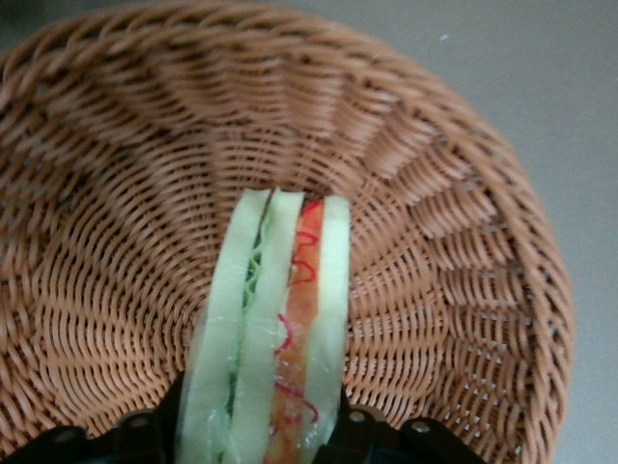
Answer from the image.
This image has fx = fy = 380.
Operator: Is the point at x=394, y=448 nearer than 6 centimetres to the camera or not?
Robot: No.
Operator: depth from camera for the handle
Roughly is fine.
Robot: This photo doesn't show any handle.
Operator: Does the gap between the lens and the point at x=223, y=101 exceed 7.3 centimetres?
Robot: Yes.
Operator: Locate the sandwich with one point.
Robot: x=275, y=338
